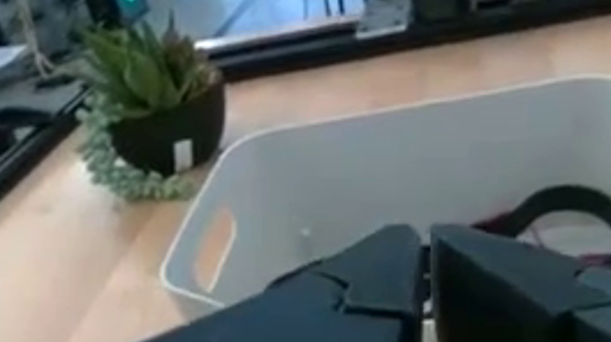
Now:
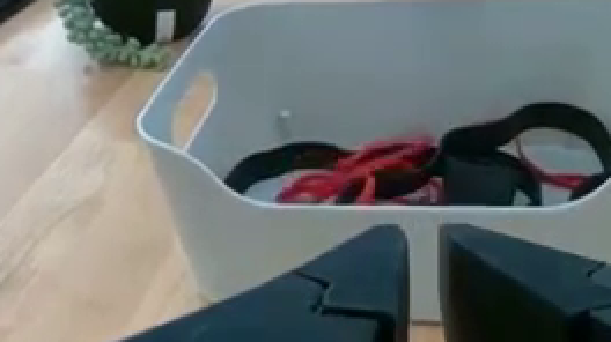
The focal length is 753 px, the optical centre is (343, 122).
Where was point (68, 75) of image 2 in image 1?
[97, 216]
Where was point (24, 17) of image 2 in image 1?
[49, 163]
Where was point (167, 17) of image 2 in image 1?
[184, 147]
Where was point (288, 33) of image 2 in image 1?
[297, 155]
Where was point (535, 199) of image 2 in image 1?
hidden
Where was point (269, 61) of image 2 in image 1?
[284, 183]
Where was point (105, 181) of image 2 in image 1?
[142, 320]
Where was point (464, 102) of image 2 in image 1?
[476, 196]
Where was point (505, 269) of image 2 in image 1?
on the gripper
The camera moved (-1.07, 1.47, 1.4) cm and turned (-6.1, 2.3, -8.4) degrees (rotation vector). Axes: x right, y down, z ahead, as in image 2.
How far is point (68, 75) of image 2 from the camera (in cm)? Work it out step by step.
Same point in image 1: (97, 216)
Lens distortion: small
With the camera's turn undone = (97, 216) rotated by (6.1, -2.3, 8.4) degrees = (59, 97)
Shift in y = 97 - 75 = 22 px
Pixels from centre = 97 - 122 = -25 px
Depth = (focal length · move down - pixels from centre · move ahead) / shift = (753 · 1.47 - (-25) · 1.4) / 22 = (1106.91 - (-35)) / 22 = 1141.91 / 22 = 51.9 cm
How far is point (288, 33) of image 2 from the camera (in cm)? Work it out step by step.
Same point in image 1: (297, 155)
Lens distortion: small
With the camera's turn undone = (297, 155) rotated by (6.1, -2.3, 8.4) degrees = (268, 66)
Shift in y = 66 - 33 = 33 px
Pixels from centre = 66 - 122 = -56 px
Depth = (focal length · move down - pixels from centre · move ahead) / shift = (753 · 1.47 - (-56) · 1.4) / 33 = (1106.91 - (-78.4)) / 33 = 1185.31 / 33 = 35.9 cm
